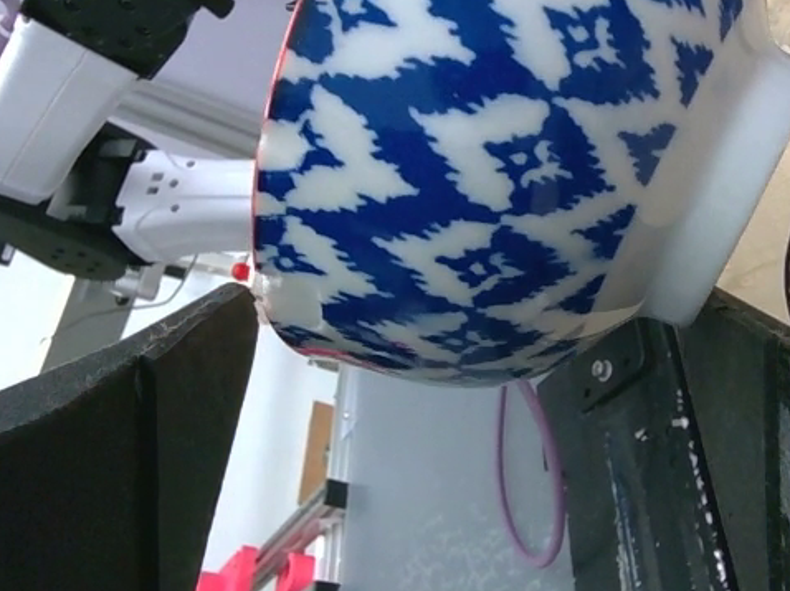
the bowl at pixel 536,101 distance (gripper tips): 6.7 cm
